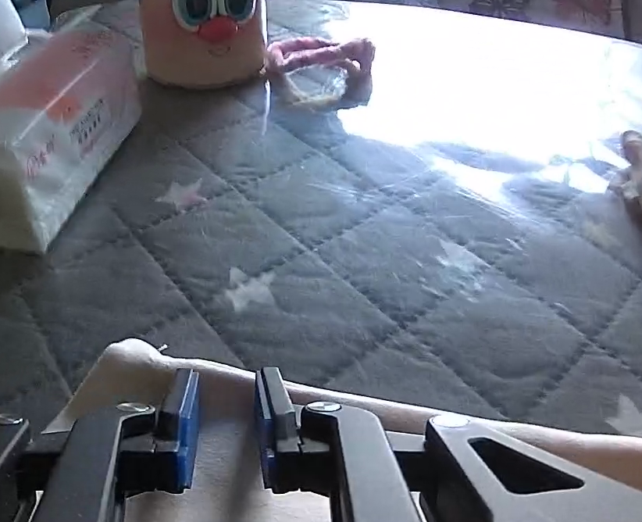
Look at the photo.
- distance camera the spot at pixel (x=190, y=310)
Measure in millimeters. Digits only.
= 207
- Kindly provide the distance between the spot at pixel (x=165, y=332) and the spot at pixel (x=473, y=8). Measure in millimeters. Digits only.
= 1628
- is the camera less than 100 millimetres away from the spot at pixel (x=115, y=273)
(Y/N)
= N
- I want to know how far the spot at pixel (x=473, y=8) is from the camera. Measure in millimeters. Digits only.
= 1548
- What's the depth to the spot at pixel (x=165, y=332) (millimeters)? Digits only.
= 198
